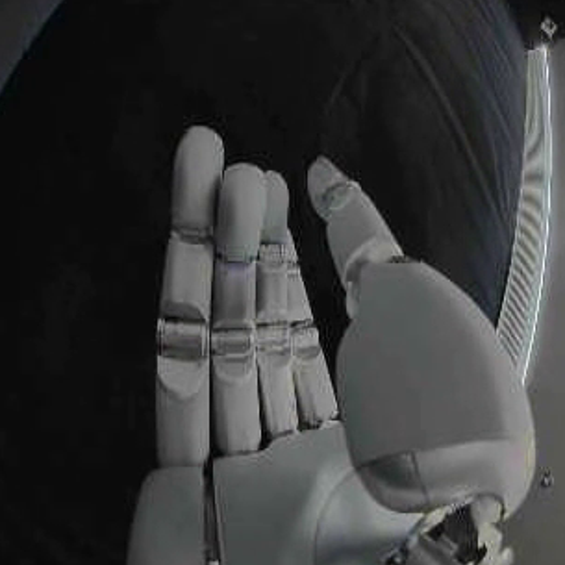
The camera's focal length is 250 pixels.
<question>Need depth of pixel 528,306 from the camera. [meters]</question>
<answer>0.981 m.</answer>
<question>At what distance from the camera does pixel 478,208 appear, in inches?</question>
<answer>37.8 in.</answer>
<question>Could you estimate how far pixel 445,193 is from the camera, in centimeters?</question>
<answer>83.8 cm.</answer>
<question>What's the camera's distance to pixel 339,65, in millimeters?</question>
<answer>596 mm.</answer>
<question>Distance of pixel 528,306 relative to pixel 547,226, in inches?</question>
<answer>19.0 in.</answer>
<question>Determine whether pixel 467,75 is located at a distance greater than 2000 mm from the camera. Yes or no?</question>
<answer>No.</answer>
